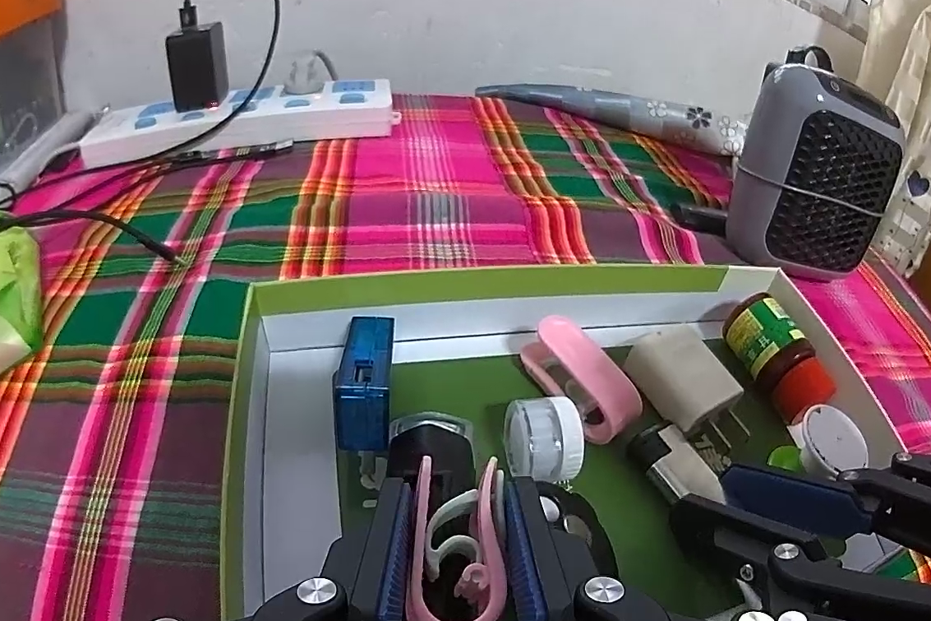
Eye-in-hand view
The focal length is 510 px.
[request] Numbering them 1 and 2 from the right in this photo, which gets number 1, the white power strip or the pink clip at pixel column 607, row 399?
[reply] the pink clip
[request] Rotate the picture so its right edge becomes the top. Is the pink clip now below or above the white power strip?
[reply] above
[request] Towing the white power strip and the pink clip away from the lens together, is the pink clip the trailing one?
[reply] yes
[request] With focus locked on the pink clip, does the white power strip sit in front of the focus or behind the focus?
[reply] behind the focus
